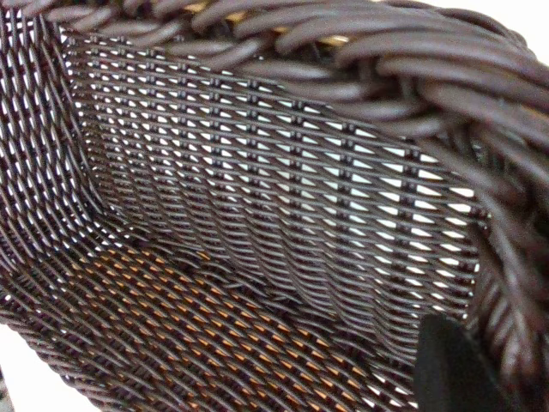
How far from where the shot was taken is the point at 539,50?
1.043 ft

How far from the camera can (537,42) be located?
31.8 cm
